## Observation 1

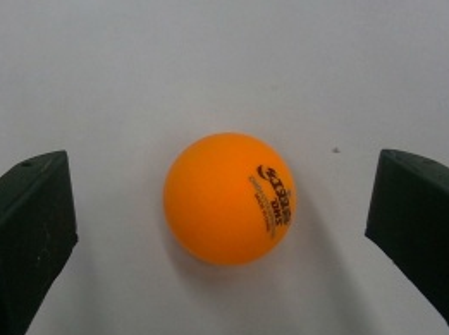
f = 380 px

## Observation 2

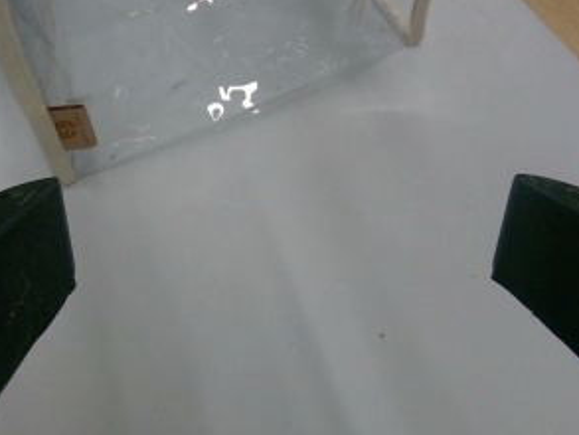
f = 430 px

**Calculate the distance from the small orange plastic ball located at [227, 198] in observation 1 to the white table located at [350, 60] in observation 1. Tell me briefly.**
approx 9.2 centimeters

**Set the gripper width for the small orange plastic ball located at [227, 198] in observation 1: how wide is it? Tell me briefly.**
3.7 centimeters or so.

